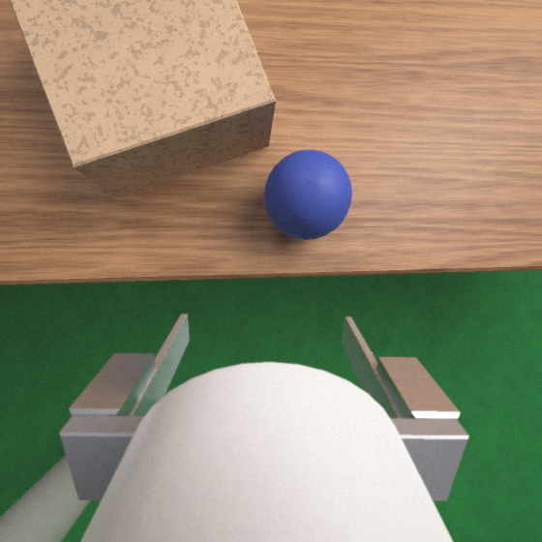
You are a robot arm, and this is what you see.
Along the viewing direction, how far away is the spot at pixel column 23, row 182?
It's roughly 15.1 cm from the lens.
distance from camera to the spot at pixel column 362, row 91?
Somewhere near 16.9 cm.
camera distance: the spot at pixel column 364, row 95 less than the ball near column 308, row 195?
No.
